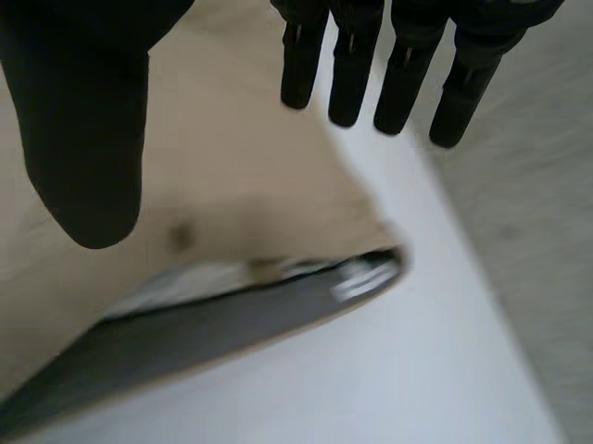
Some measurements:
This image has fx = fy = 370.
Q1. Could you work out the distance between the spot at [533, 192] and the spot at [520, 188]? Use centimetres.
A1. 2.1

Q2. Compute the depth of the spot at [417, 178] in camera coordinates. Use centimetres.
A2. 59.9

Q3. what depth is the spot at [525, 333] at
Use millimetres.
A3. 601

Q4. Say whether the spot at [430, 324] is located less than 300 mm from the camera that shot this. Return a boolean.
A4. False

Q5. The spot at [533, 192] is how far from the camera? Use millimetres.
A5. 589

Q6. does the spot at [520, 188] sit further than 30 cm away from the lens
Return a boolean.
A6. True

